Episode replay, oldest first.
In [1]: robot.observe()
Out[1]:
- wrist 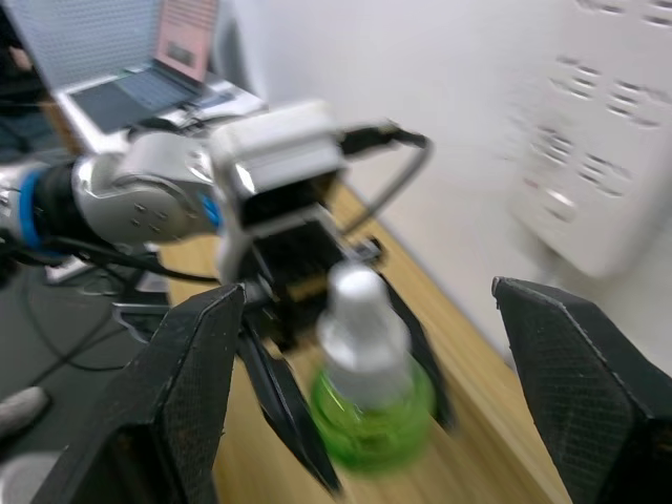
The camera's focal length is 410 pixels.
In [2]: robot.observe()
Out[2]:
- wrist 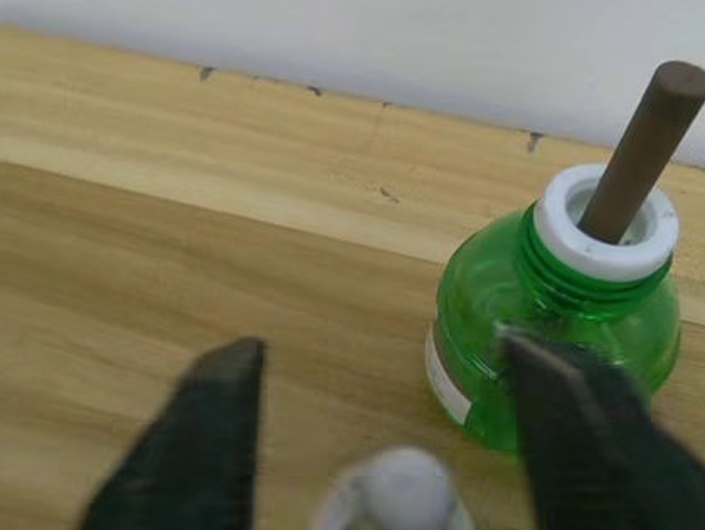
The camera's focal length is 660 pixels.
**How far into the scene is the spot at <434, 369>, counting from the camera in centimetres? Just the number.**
13.3

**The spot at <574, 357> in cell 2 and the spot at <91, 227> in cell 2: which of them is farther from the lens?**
spot at <91, 227> in cell 2

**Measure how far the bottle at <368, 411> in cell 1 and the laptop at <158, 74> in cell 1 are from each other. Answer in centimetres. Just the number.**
108.8

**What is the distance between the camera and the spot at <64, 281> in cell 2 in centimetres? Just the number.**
15.4

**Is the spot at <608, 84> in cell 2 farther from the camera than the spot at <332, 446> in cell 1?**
yes

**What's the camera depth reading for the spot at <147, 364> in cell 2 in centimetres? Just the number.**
14.3

